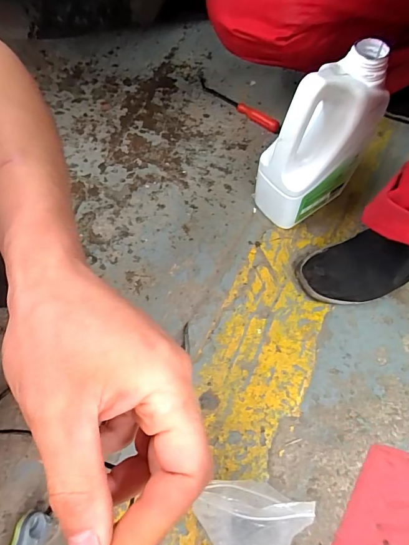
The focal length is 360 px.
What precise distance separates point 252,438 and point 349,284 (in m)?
0.255

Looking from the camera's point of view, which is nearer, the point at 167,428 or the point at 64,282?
the point at 167,428

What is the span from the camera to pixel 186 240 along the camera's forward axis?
601 mm

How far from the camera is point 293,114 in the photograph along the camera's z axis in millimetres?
428

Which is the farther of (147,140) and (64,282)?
(147,140)

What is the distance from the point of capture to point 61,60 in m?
0.791

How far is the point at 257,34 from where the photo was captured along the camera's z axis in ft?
1.669

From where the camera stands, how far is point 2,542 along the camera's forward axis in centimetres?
42.2

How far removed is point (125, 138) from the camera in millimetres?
696

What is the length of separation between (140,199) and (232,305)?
252 millimetres

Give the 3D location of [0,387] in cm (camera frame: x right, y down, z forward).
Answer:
(-27.7, 15.7, 49.4)

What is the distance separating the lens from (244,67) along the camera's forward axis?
78.2cm

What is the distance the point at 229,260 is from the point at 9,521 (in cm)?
44.3

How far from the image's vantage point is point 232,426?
476 mm

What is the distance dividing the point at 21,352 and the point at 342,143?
1.462ft

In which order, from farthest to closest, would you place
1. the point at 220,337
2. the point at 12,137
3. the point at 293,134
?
the point at 220,337
the point at 293,134
the point at 12,137

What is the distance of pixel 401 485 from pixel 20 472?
49.5 cm

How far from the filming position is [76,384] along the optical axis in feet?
0.503

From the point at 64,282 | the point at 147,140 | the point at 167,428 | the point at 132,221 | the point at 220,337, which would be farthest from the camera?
the point at 147,140

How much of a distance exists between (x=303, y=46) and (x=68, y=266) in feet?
1.725

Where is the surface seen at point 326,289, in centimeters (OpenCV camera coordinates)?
(17.9, 2.4, 53.4)

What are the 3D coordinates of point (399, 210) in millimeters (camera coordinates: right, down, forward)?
(207, -66, 386)

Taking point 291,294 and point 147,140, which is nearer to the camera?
point 291,294
